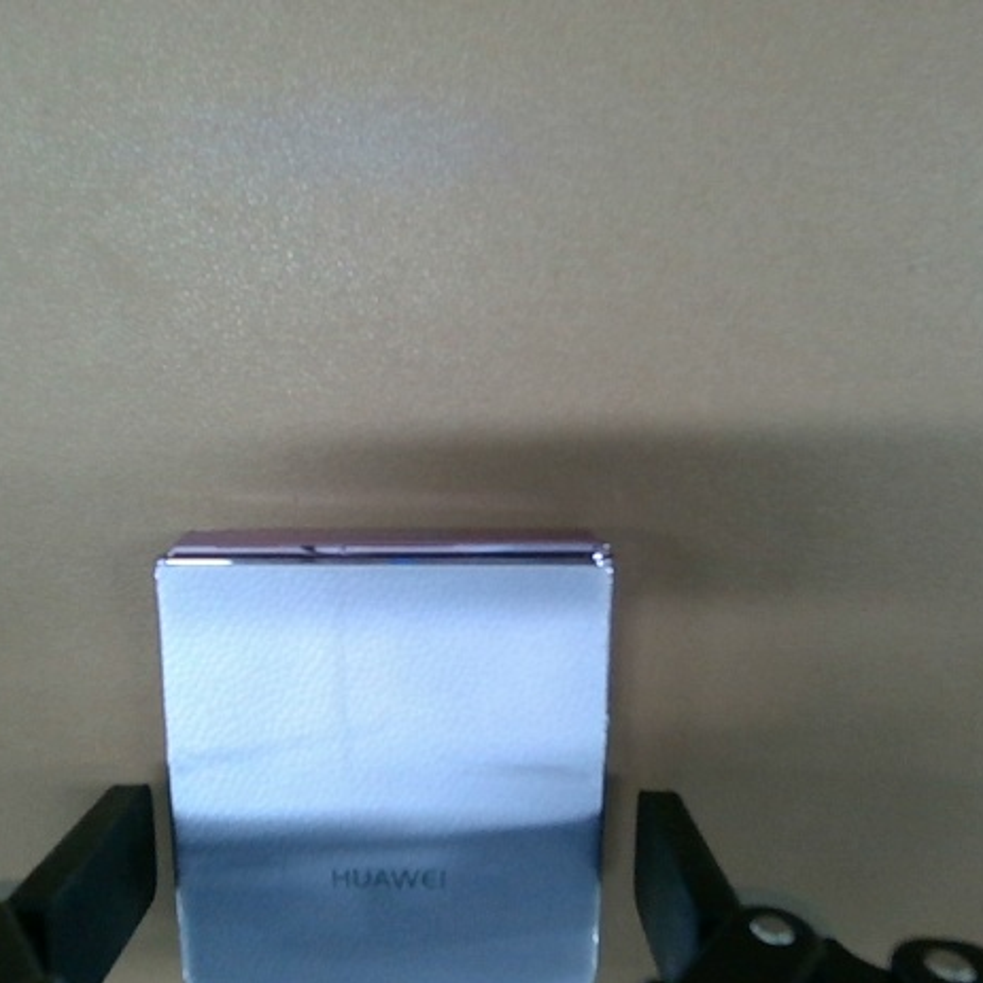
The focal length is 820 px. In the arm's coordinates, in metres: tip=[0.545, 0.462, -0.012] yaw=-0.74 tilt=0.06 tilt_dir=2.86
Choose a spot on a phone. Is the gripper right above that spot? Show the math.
Phone: at (385, 765)
Spot straight below the gripper: (403, 811)
Gap right in the picture ≈ 0.001 m
Gap up in the picture ≈ 0.024 m
Picture right, in the arm's axes = (cos(yaw), sin(yaw)) = (cos(-0.74), sin(-0.74)) = (0.738, -0.674)
Picture up, in the arm's axes = (-sin(yaw), cos(yaw)) = (0.674, 0.738)
Move = gap right × picture right + gap up × picture up = 0.001 × (0.738, -0.674) + 0.024 × (0.674, 0.738) = (0.017, 0.017) m
Target = tip + move = (0.545, 0.462) + (0.017, 0.017) = (0.562, 0.479) m
Length of the move = √(0.017² + 0.017²) = 0.024 m
Lined up (within 0.02 m)? 0.024 ≥ 0.02, so no
